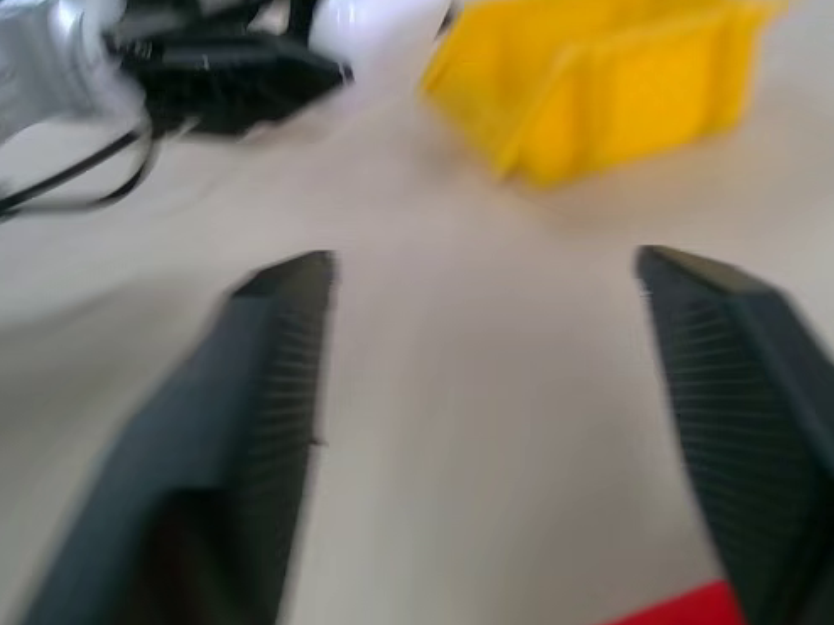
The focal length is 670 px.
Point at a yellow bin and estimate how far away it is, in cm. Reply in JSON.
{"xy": [574, 76], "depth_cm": 33.2}
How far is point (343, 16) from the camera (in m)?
0.250
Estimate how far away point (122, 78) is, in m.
0.267
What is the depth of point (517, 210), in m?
0.358
